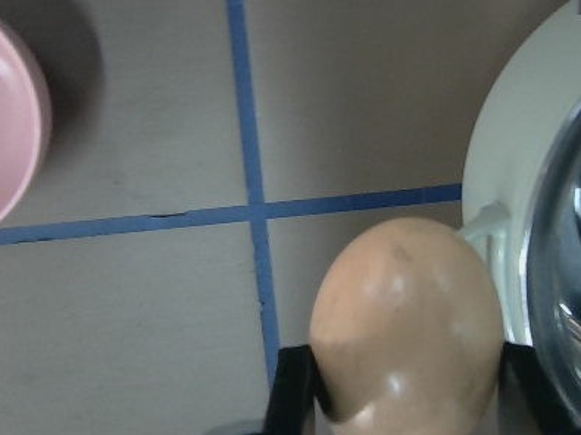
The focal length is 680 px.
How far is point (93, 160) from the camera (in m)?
0.391
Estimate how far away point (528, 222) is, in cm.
26.4
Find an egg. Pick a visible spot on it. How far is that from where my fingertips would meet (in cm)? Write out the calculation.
Where the fingertips would meet: at (403, 387), depth ≈ 16.0 cm
Egg: at (408, 325), depth ≈ 14.4 cm
Forward = object depth - fingertip depth = 14.4 - 16.0 = -1.6 cm
Right of the fingertips ≈ 0.0 cm
Down from the fingertips ≈ -1.9 cm
Total distance = √(forward² + right² + down²) = √((-1.6)² + 0.0² + (-1.9)²) = 2.5 cm
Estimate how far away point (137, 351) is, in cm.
41.6
